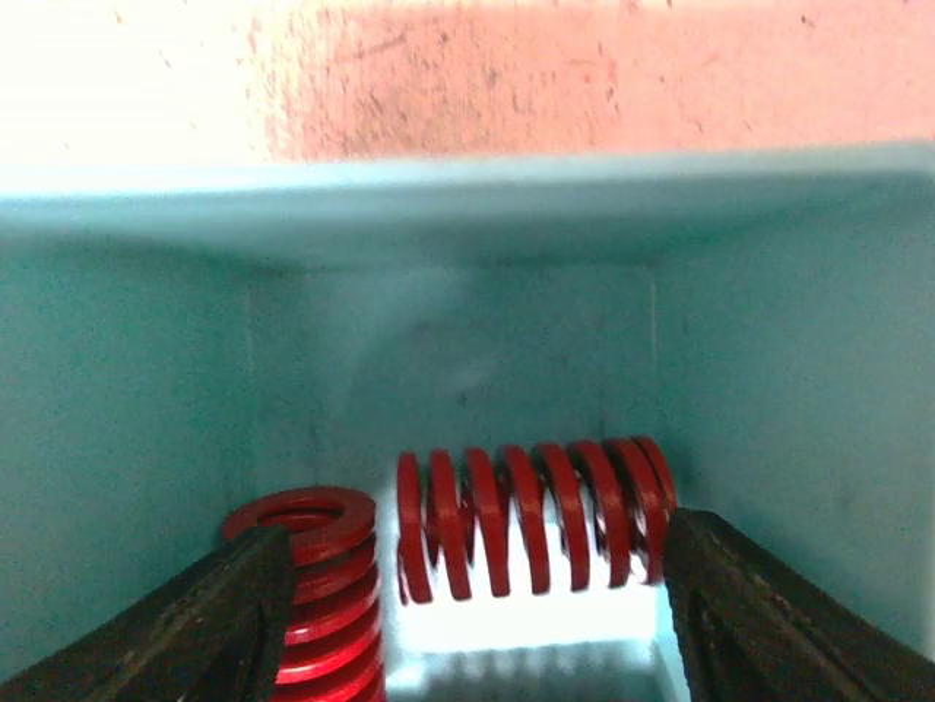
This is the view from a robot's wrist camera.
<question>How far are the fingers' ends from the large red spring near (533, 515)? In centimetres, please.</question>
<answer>Approx. 1.4 cm</answer>
